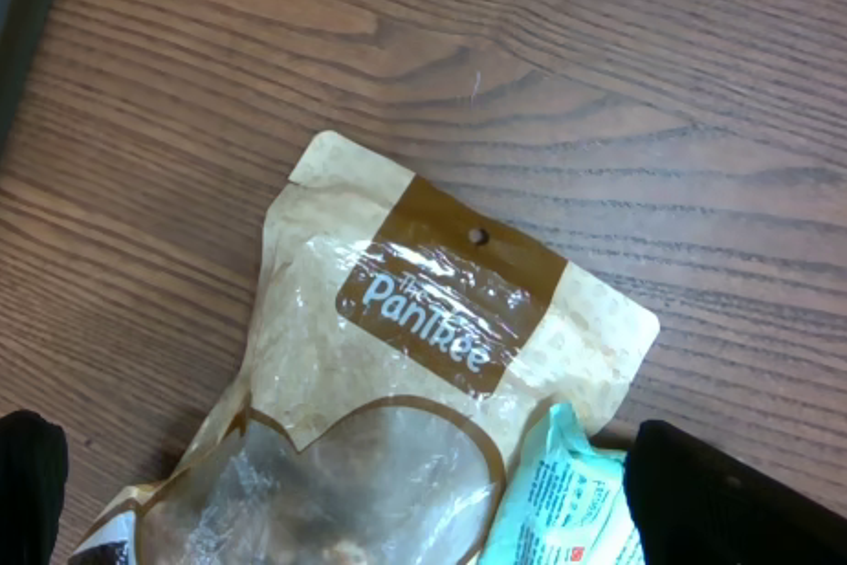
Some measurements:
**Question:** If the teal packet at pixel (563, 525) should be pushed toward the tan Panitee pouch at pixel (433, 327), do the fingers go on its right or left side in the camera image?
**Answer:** right

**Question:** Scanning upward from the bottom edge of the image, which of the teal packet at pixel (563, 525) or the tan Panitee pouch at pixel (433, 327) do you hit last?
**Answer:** the tan Panitee pouch

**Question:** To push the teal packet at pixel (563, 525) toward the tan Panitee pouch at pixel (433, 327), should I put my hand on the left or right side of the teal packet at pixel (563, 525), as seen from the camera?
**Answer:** right

